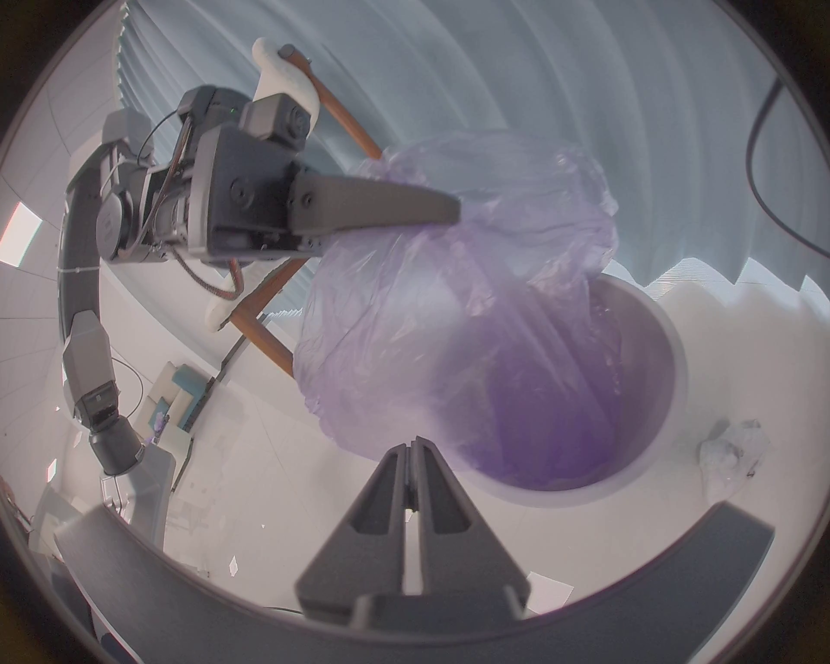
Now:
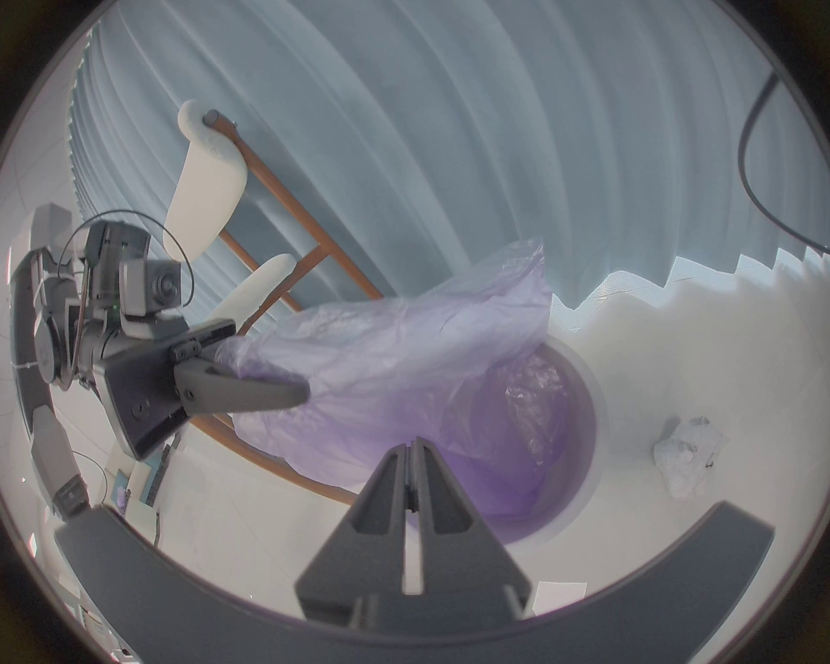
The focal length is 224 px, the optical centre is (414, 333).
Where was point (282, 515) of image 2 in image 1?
[312, 449]
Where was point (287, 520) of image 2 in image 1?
[315, 455]
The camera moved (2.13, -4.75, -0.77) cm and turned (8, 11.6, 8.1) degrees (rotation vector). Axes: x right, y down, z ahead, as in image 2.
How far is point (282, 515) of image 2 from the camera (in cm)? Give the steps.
Match in image 1: (312, 449)
Lens distortion: too large to triangulate
Depth by eye: about 43.7 cm
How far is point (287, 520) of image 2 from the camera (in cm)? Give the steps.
Match in image 1: (315, 455)
Lens distortion: too large to triangulate
Depth by eye: about 41.9 cm
